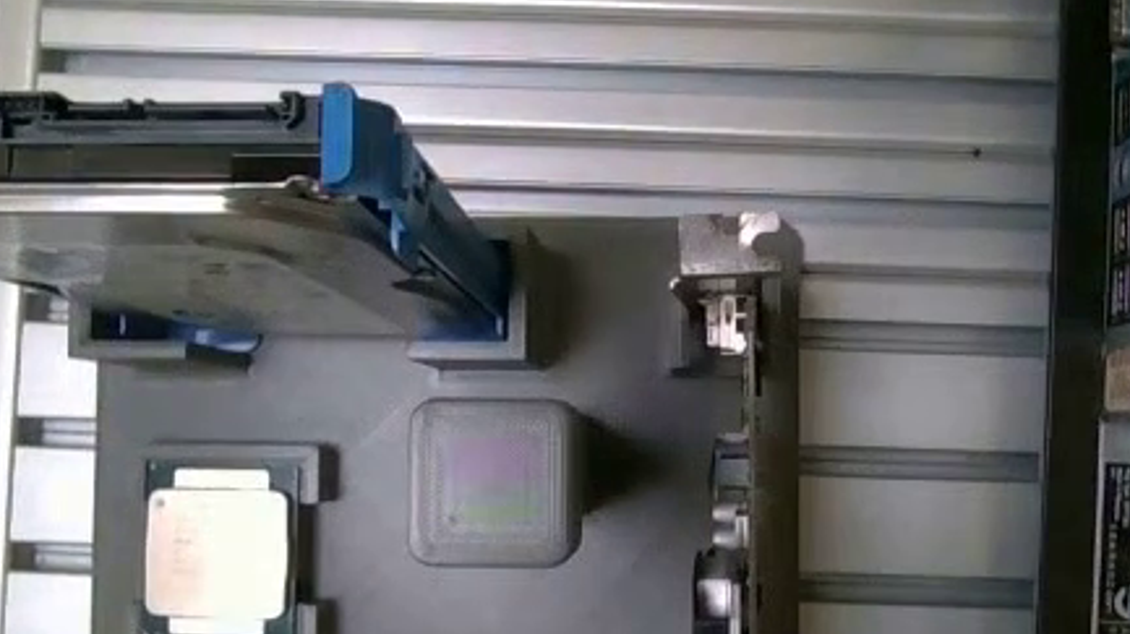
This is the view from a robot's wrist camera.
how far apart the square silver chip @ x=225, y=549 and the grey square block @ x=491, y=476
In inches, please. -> Straight line: 6.3 in.
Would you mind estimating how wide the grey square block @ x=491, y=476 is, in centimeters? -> 2.9 cm wide.
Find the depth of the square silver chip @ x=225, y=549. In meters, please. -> It's 0.296 m away.
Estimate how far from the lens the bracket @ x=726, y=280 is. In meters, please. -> 0.206 m from the camera.
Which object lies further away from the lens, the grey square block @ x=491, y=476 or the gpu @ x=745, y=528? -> Probably the gpu.
